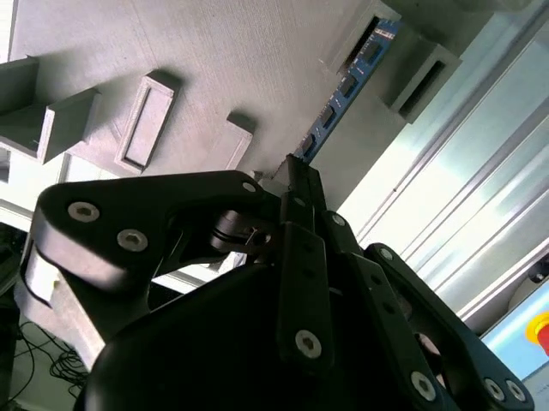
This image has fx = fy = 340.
camera-to-grey holder tray at pixel <146, 122> distance (cm): 18.8
measured depth of point <282, 121> (cm): 19.4
point <20, 223> distance from viewpoint (cm): 24.9
point <389, 359> depth value (cm): 6.9
point <203, 25>/point <280, 318> closer to camera: point <280, 318>
estimated depth of point <326, 47> (cm): 17.3
point <511, 194> depth estimate (cm): 21.8
